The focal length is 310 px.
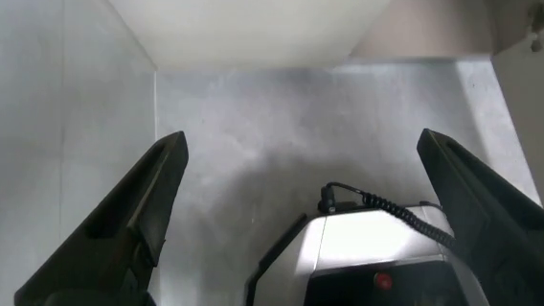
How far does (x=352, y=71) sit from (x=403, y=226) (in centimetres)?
47.0

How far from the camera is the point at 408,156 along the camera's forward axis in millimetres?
818

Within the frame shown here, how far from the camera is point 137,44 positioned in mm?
550

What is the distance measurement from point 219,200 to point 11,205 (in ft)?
1.627

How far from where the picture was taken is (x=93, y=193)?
44.8 cm

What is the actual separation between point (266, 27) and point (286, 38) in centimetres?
6.3

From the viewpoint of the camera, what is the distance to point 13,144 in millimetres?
304

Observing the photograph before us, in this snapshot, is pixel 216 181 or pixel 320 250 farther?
pixel 216 181

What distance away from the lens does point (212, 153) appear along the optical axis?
2.574 feet

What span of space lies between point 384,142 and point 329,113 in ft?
0.541

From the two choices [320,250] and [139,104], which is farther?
[139,104]

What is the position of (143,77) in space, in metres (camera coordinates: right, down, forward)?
(-0.286, -0.168, 0.696)

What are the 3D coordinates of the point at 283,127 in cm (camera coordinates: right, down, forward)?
(2.8, -6.7, 80.5)

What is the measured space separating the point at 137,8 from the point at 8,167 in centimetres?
27.3

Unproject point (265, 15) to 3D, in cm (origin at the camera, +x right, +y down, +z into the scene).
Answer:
(-1.0, -22.1, 50.1)

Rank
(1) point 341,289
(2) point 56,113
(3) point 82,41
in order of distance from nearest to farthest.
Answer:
(2) point 56,113
(3) point 82,41
(1) point 341,289

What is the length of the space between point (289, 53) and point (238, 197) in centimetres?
36.2

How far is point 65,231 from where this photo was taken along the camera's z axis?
1.237 feet

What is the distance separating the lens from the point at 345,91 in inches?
32.73

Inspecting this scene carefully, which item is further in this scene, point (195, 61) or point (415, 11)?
point (415, 11)

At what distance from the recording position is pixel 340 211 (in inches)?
21.45

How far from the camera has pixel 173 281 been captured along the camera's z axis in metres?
0.741

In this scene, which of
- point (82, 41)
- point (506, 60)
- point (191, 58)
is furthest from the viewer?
point (506, 60)
